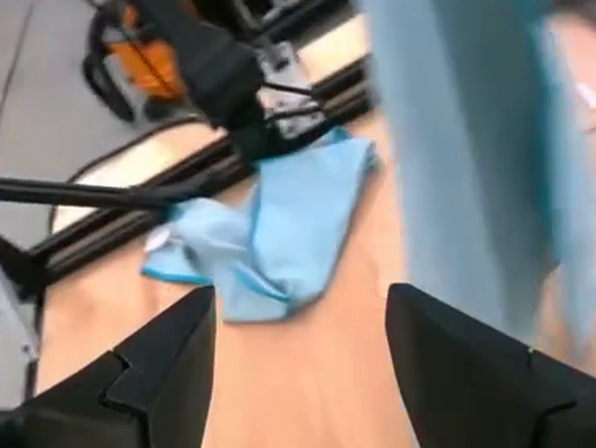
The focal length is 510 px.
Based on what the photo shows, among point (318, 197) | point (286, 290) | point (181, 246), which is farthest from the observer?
point (181, 246)

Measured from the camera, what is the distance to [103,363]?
0.07 meters

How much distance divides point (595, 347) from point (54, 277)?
61.8cm

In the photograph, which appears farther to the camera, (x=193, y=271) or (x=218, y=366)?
(x=193, y=271)

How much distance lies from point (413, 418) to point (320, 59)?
25.17 inches

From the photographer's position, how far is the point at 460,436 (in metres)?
0.08

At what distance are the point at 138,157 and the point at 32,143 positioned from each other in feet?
8.10

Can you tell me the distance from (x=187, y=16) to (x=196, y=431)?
0.50m

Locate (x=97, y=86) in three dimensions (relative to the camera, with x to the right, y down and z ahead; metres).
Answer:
(-0.954, -0.653, 2.335)

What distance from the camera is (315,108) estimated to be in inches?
23.93

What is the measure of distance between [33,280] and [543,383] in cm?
71.4

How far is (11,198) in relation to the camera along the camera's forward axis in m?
0.56

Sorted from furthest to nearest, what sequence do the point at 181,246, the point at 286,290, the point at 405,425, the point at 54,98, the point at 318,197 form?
1. the point at 54,98
2. the point at 181,246
3. the point at 318,197
4. the point at 286,290
5. the point at 405,425

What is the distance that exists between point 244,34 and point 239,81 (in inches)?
68.81

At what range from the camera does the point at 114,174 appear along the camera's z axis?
2.419 ft

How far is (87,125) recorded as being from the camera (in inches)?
104.01

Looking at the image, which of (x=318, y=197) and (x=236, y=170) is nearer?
(x=318, y=197)

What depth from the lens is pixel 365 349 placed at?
0.45 meters

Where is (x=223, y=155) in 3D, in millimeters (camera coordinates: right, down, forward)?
(-96, -87, 645)

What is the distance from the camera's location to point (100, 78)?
2296mm

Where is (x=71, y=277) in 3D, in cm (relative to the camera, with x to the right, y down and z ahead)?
(-30.7, 7.3, 66.7)

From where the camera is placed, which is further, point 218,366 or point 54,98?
point 54,98

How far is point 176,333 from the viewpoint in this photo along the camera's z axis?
0.260 feet
